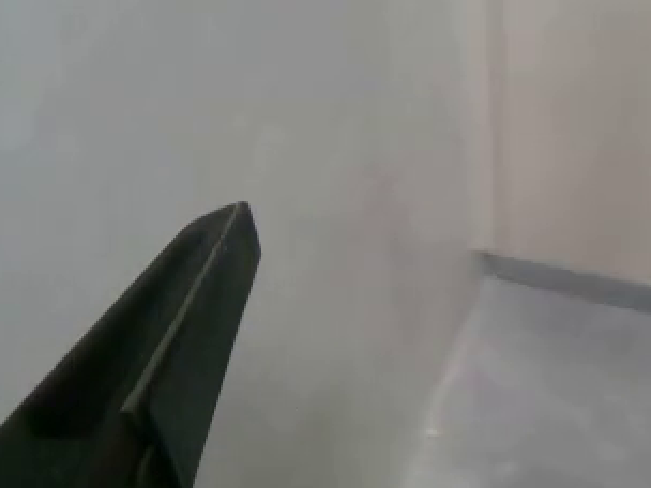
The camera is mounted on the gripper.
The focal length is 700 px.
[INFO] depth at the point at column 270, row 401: 49.4 cm.
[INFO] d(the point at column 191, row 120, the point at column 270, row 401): 21.3 cm.
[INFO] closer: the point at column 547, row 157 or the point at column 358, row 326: The point at column 358, row 326.
